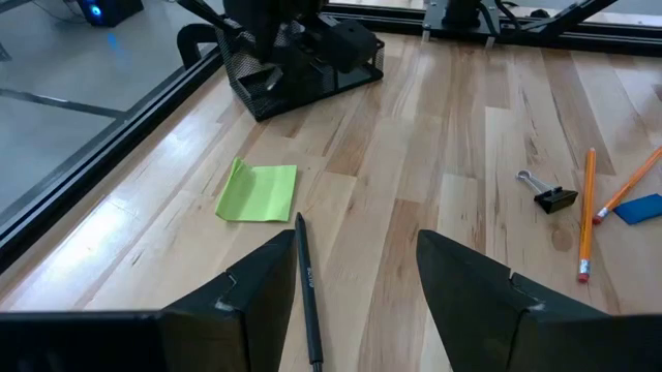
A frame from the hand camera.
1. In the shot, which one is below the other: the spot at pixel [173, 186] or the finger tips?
the finger tips
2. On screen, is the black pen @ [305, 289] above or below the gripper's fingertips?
below
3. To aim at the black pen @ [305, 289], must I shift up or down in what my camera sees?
down
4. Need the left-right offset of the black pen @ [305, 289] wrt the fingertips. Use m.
left by 0.03 metres
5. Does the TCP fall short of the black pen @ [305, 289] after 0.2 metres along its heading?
nope
